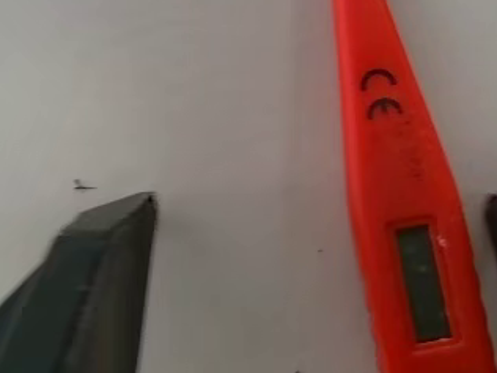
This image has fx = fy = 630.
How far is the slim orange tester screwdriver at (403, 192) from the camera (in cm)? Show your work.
Physical size ≈ 1.6 cm
Endpoints: (349, 204), (454, 182)
Size in pixels = √((454 - 349)² + (204 - 182)²) = 107 px
Distance from the camera = focal length × physical size / size in pixels = 630 × 1.6 / 107 = 9.4 cm
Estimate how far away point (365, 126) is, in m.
0.097
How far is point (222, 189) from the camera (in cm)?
10.4
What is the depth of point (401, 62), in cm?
9.8
